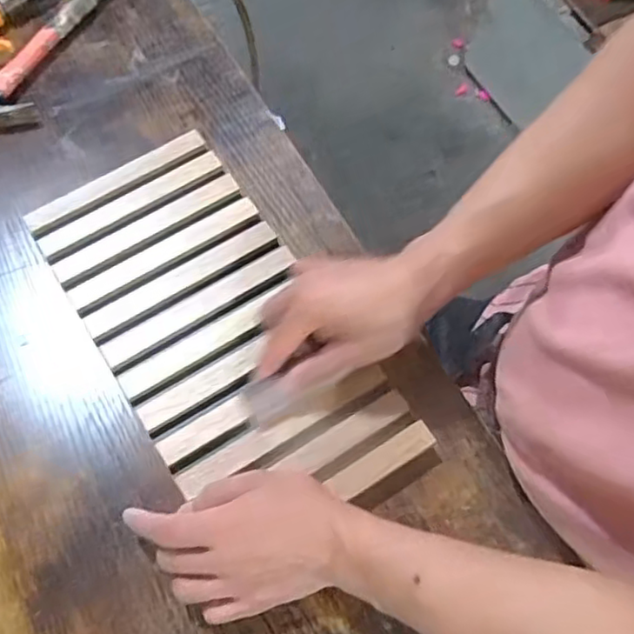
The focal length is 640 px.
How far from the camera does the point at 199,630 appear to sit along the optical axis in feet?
1.451

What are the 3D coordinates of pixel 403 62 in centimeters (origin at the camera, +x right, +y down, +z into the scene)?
(25.1, -79.4, 210.9)

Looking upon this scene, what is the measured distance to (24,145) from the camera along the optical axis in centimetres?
61.3

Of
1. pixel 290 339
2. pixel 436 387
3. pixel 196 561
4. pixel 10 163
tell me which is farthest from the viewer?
pixel 10 163

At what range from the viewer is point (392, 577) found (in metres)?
0.392

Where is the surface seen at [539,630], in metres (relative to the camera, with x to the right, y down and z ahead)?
(0.108, 0.157, 0.331)

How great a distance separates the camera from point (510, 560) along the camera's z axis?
0.368 meters

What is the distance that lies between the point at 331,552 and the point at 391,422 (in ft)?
0.412

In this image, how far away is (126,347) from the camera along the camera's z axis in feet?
1.686

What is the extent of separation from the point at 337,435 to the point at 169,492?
5.43 inches

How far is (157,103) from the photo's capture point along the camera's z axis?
0.651m

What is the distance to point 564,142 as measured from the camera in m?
0.448

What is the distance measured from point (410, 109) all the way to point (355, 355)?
1.648m

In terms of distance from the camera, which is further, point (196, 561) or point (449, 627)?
point (196, 561)

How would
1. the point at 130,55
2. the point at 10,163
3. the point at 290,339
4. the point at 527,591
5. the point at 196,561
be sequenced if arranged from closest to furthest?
the point at 527,591 → the point at 196,561 → the point at 290,339 → the point at 10,163 → the point at 130,55

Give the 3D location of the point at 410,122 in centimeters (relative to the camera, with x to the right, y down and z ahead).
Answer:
(25.7, -56.5, 196.3)

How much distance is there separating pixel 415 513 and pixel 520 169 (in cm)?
25.8

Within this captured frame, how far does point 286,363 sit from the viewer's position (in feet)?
1.570

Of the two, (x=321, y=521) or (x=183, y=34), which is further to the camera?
(x=183, y=34)

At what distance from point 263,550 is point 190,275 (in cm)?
24.3

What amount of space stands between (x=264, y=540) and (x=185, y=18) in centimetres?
57.6

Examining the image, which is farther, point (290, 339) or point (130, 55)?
point (130, 55)

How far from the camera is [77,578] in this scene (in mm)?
446
